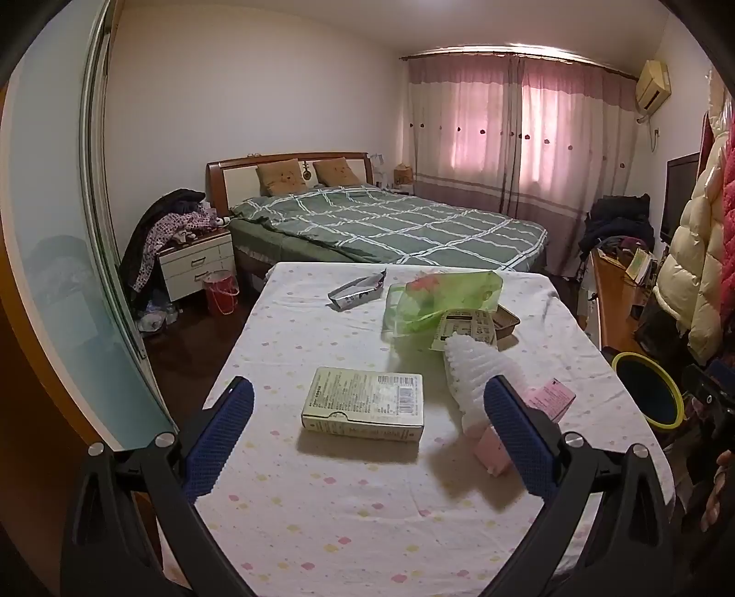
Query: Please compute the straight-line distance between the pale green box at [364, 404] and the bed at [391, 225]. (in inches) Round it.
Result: roughly 63 inches
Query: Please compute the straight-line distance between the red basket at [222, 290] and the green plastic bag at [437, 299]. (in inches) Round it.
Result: roughly 69 inches
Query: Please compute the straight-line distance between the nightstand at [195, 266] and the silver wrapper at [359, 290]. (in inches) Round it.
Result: roughly 68 inches
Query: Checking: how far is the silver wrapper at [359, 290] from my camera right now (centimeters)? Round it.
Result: roughly 50 centimeters
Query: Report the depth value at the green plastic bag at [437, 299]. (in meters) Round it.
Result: roughly 0.34 meters
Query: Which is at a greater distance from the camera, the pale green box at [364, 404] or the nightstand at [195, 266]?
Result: the nightstand
